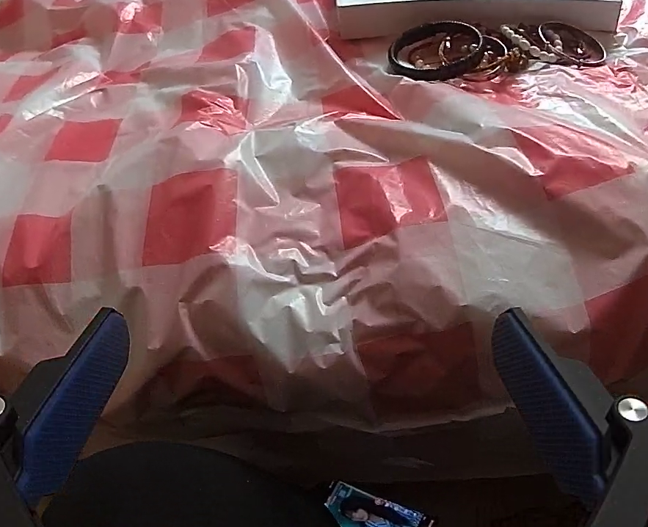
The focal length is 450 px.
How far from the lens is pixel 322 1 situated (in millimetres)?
430

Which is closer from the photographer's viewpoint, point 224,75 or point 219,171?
point 219,171

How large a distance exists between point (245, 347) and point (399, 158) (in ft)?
0.459

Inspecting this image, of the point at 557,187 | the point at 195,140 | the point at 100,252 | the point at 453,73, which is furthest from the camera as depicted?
the point at 453,73

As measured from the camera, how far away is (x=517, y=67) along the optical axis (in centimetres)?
32.1

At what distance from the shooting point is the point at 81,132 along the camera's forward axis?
1.046 ft

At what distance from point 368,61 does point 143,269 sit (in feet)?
0.828

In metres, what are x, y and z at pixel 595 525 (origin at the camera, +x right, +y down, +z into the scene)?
(0.038, 0.039, 0.048)

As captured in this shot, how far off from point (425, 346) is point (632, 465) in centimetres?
15.5

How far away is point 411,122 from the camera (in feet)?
0.912

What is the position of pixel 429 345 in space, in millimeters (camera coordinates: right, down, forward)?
(50, 40, 210)

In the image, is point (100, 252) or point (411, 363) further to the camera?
point (100, 252)

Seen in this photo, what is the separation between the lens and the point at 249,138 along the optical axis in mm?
271

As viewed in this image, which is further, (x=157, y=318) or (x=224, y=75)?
(x=224, y=75)

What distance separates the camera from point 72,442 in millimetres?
79

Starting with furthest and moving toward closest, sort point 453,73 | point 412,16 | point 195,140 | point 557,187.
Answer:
point 412,16 > point 453,73 > point 195,140 > point 557,187

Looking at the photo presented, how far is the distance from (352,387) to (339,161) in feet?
0.432

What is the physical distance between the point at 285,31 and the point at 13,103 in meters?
0.269

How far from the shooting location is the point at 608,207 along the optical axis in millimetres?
196

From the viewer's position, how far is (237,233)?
23.8cm

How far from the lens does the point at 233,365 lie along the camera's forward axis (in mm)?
224

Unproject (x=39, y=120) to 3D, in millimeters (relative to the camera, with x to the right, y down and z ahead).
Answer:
(-243, -113, 316)

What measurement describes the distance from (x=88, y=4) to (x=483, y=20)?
0.457m
